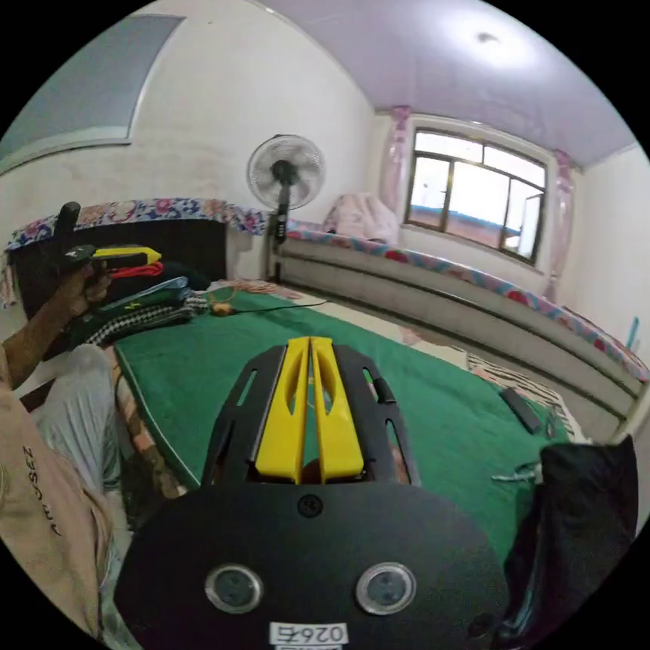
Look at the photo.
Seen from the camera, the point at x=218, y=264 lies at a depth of 4.8 feet.
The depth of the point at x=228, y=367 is 1.9 feet.
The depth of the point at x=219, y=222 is 4.4 feet.
